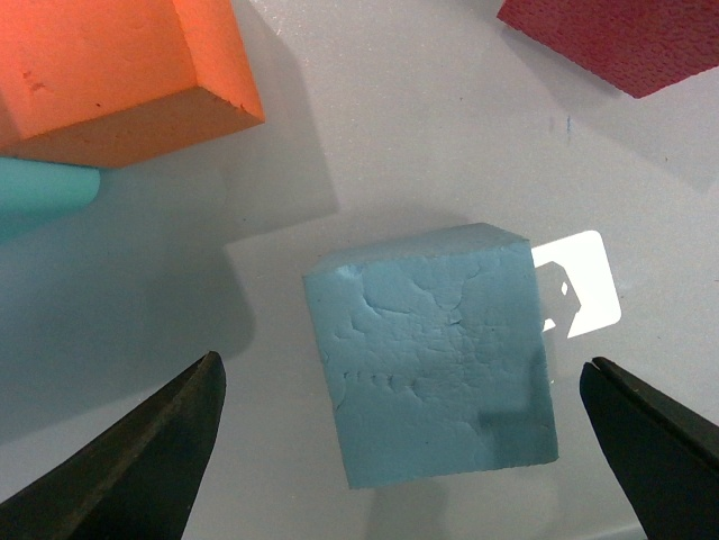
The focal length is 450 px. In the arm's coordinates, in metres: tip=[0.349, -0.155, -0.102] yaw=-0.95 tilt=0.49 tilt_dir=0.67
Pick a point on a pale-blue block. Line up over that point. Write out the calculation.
Pale-blue block: pixel (431, 359)
Spot straight below the gripper: (395, 361)
Gap right in the image ≈ 0.009 m
Gap up in the image ≈ 0.001 m
Image right, in the arm's axes = (cos(yaw), sin(yaw)) = (cos(-0.95), sin(-0.95)) = (0.582, -0.813)
Image up, in the arm's axes = (-sin(yaw), cos(yaw)) = (0.813, 0.582)
Move = gap right · image right + gap up · image up = 0.009 · (0.582, -0.813) + 0.001 · (0.813, 0.582) = (0.006, -0.007) m
Target = tip + move = (0.349, -0.155) + (0.006, -0.007) = (0.355, -0.162) m
Length of the move = √(0.006² + (-0.007)²) = 0.009 m
Lined up before the move (within 0.02 m)? 0.009 < 0.02, so yes
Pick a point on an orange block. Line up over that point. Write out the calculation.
Orange block: pixel (111, 66)
Spot straight below the gripper: (395, 361)
Gap right in the image ≈ -0.072 m
Gap up in the image ≈ 0.071 m
Image right, in the arm's axes = (cos(yaw), sin(yaw)) = (cos(-0.95), sin(-0.95)) = (0.582, -0.813)
Image up, in the arm's axes = (-sin(yaw), cos(yaw)) = (0.813, 0.582)
Move = gap right · image right + gap up · image up = -0.072 · (0.582, -0.813) + 0.071 · (0.813, 0.582) = (0.016, 0.100) m
Target = tip + move = (0.349, -0.155) + (0.016, 0.100) = (0.365, -0.055) m
Length of the move = √(0.016² + 0.100²) = 0.101 m
Lined up before the move (within 0.02 m)? 0.101 ≥ 0.02, so no
